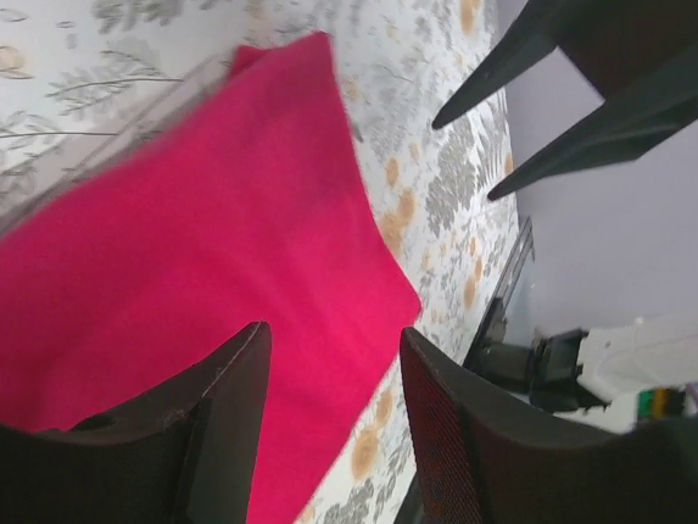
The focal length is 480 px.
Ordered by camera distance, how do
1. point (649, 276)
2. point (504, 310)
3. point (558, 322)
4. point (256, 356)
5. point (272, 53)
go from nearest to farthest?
point (256, 356) → point (272, 53) → point (504, 310) → point (649, 276) → point (558, 322)

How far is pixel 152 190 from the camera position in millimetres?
175

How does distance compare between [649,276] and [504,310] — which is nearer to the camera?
[504,310]

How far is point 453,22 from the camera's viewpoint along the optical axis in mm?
478

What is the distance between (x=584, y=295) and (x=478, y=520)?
864 mm

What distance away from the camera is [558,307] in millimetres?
873

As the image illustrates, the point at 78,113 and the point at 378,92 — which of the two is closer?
the point at 78,113

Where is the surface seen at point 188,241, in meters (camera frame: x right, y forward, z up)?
(-0.064, 0.190, 0.008)

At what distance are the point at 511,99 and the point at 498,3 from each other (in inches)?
4.86

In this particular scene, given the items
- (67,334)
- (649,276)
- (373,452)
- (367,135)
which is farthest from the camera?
(649,276)

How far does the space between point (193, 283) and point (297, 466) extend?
123 mm

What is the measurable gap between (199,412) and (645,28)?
18.0 centimetres

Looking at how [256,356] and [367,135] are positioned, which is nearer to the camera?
[256,356]

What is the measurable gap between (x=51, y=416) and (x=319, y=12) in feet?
0.86

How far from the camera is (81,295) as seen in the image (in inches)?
6.18

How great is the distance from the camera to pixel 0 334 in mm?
142

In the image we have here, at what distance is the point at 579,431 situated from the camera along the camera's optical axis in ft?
0.22

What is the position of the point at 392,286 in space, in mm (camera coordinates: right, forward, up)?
(31, 343, -18)

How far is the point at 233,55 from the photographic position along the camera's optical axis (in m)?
0.24

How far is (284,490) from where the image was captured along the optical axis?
24.7 centimetres

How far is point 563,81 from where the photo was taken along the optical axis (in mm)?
627

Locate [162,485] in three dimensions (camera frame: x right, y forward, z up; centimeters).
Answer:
(-2.4, 5.9, -2.9)

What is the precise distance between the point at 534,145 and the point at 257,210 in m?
0.58
